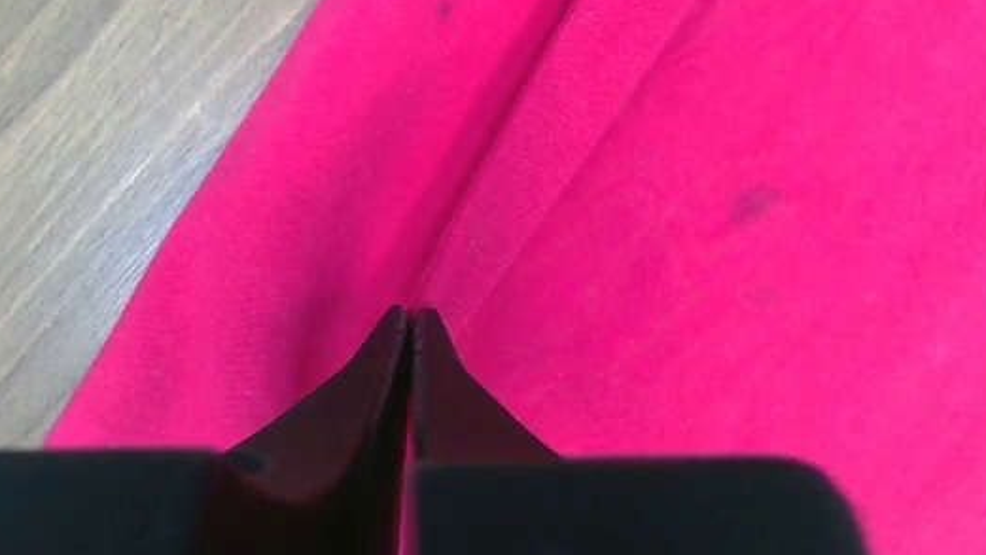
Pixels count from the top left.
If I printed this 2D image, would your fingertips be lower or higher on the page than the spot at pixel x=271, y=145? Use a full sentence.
The fingertips are lower in the 2D image.

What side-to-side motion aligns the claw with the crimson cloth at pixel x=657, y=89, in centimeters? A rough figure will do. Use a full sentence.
Measured sideways from the fingers, the position of the crimson cloth at pixel x=657, y=89 is 5 cm to the right.

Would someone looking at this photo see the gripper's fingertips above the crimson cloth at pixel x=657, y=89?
No.

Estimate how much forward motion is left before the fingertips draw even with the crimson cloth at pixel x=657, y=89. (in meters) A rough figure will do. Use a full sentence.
The axial distance from the jaws to the crimson cloth at pixel x=657, y=89 is 0.04 m.

